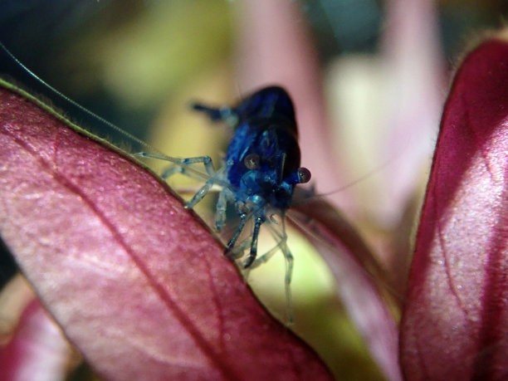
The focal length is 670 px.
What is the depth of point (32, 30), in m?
0.05
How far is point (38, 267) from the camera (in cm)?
3.0
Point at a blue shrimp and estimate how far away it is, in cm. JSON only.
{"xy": [254, 173], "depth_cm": 4.3}
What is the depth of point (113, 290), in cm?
3.0
